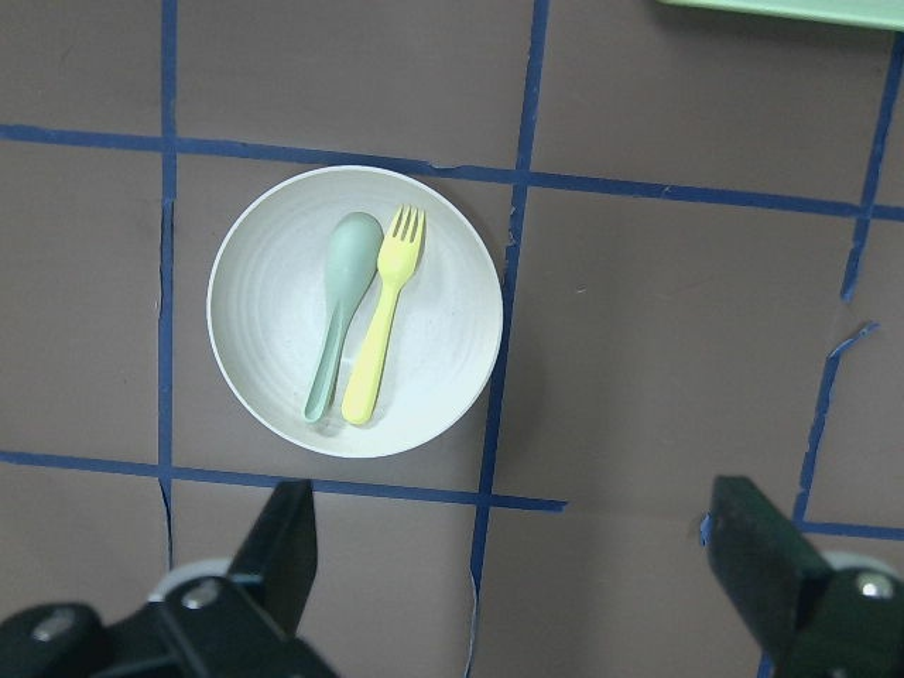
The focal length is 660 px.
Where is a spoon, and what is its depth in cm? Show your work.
Pixel: (356, 240)
Endpoints: (316, 420), (361, 212)
Apparent size = √((361 - 316)² + (420 - 212)²) = 213 px
Real size ≈ 14.6 cm
Depth = focal length × real size / apparent size = 660 × 14.6 / 213 = 45.2 cm
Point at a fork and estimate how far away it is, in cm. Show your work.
Pixel: (397, 260)
Endpoints: (352, 423), (411, 206)
Apparent size = √((411 - 352)² + (423 - 206)²) = 225 px
Real size ≈ 15.5 cm
Depth = focal length × real size / apparent size = 660 × 15.5 / 225 = 45.5 cm
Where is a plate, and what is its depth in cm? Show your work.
Pixel: (264, 290)
Endpoints: (206, 311), (502, 311)
Apparent size = 502 - 206 = 296 px
Real size ≈ 19.4 cm
Depth = focal length × real size / apparent size = 660 × 19.4 / 296 = 43.3 cm
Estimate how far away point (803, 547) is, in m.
0.11
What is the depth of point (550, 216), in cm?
45.0
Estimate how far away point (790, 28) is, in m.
0.42
